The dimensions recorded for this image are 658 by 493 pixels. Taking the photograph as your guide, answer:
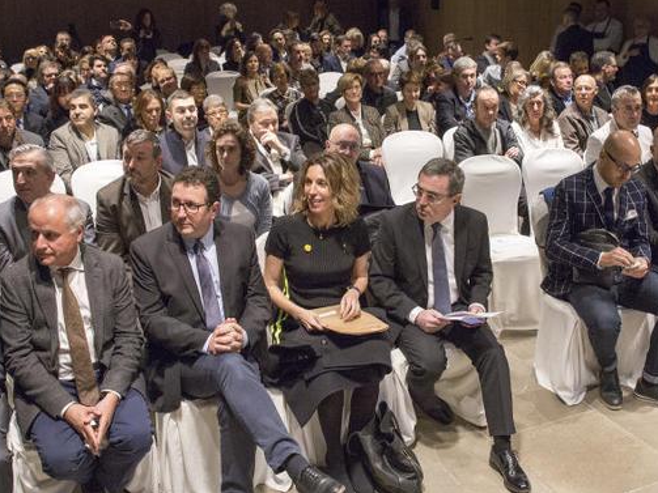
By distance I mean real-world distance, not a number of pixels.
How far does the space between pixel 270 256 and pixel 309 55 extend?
6010 mm

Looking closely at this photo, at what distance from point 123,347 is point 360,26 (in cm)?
1396

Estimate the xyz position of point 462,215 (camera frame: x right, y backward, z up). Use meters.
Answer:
(0.62, -3.81, 0.15)

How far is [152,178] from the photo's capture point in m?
4.17

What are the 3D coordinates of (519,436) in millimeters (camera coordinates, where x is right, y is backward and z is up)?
(899, -3879, -892)

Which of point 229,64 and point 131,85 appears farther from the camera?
point 229,64

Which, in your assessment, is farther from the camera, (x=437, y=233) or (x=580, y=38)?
(x=580, y=38)

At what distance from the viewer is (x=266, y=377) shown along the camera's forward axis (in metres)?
3.45

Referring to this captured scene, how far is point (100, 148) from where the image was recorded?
18.3ft

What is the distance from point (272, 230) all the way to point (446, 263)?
819 millimetres

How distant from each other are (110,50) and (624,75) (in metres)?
6.22

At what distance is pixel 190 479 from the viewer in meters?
3.36

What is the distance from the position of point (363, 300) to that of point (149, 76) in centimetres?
478

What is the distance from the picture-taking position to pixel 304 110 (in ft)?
21.6

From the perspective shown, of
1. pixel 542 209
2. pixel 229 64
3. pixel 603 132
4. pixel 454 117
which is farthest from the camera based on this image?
pixel 229 64

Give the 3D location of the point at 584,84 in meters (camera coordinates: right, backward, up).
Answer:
(1.93, -6.16, 1.22)

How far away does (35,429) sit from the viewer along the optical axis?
3.07m

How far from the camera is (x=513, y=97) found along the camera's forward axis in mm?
7115

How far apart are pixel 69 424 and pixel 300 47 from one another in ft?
21.1

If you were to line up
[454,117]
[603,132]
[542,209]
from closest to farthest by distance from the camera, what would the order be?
1. [542,209]
2. [603,132]
3. [454,117]

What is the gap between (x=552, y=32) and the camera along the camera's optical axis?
1201 cm

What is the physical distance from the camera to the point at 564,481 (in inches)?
138

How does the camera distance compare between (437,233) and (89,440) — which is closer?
(89,440)
